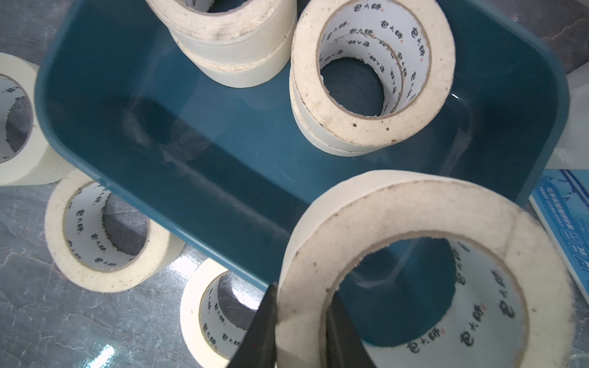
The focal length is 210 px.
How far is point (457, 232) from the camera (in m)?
0.079
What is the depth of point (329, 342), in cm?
7.6
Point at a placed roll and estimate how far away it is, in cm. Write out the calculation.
Position in the image: (397, 35)
Edges: (292, 77), (452, 77)
Size in pixels = 452 - 292 = 160 px
Real size ~ 11.4 cm
Distance = focal length * real size / size in pixels = 210 * 11.4 / 160 = 15.0 cm
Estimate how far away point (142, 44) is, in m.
0.202
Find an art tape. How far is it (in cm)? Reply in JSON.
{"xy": [234, 41], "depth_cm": 15.1}
